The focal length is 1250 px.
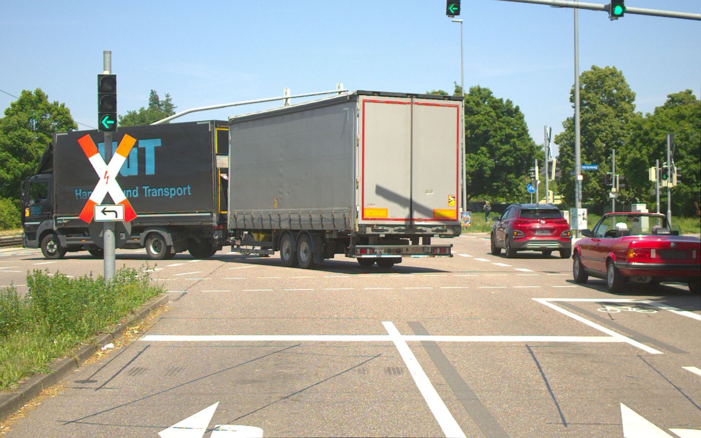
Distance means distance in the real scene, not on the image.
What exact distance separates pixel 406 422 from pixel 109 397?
2445 millimetres

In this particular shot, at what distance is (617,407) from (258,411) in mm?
2689

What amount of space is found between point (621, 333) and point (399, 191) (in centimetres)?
1155

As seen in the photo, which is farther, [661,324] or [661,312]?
[661,312]

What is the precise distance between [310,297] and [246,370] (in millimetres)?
8116

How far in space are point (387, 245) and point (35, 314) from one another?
46.1ft

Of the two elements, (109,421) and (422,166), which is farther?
(422,166)

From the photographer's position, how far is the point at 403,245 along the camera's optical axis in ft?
85.6

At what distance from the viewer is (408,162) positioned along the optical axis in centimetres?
2587

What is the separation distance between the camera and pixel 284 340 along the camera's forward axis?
44.4 ft

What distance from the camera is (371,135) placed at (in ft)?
83.7

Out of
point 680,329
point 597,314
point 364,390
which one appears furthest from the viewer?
point 597,314

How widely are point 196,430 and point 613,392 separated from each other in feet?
11.7

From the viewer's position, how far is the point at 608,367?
11.6 metres

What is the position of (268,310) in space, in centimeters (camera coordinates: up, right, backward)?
(-130, -108, -1697)

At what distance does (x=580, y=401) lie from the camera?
9580mm

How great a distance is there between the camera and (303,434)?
27.1ft

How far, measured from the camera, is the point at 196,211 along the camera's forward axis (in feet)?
112

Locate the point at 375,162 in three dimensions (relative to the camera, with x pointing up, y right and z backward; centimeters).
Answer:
(105, 54, -2527)

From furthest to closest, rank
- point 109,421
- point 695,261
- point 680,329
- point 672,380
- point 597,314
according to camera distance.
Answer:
point 695,261, point 597,314, point 680,329, point 672,380, point 109,421

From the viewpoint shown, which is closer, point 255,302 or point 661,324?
point 661,324

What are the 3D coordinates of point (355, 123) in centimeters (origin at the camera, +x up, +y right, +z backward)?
(189, 15, -2612)

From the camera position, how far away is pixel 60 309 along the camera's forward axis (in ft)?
40.6
